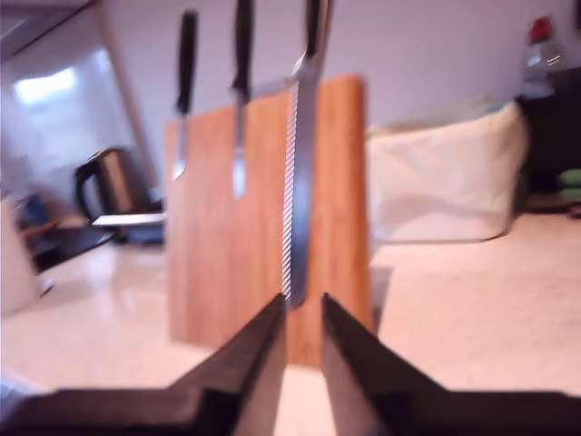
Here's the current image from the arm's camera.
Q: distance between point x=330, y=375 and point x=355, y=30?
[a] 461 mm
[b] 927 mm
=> [b] 927 mm
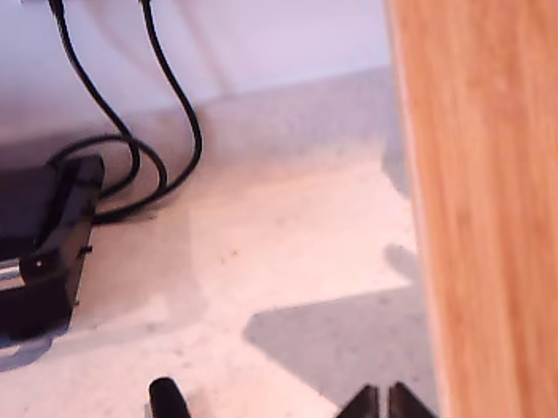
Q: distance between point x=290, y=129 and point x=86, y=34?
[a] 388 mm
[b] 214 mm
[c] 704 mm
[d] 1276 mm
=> [b] 214 mm
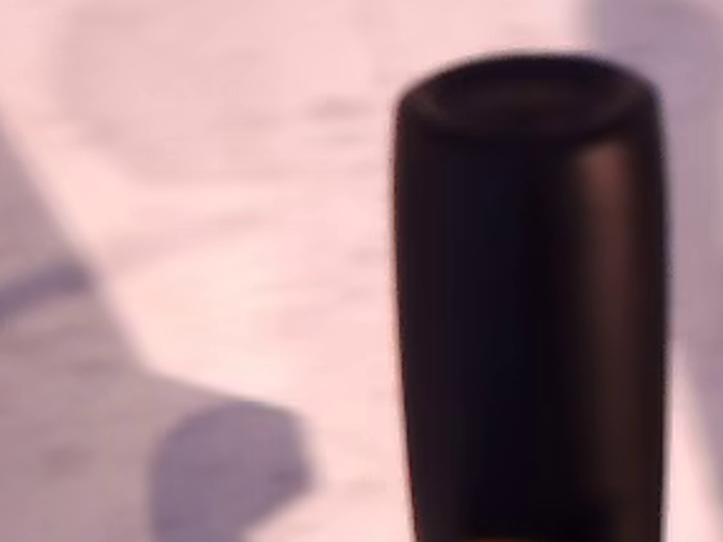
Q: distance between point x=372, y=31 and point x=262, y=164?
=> 27 mm
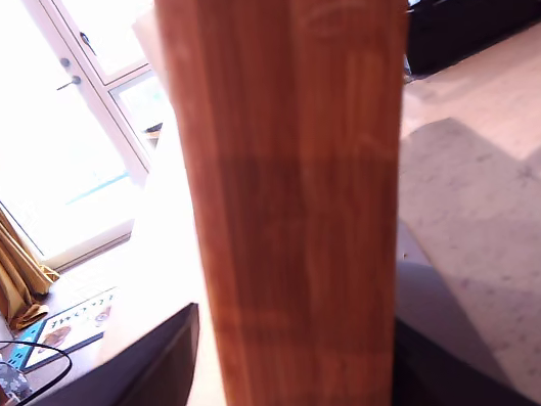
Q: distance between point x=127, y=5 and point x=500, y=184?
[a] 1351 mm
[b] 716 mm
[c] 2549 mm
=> [c] 2549 mm
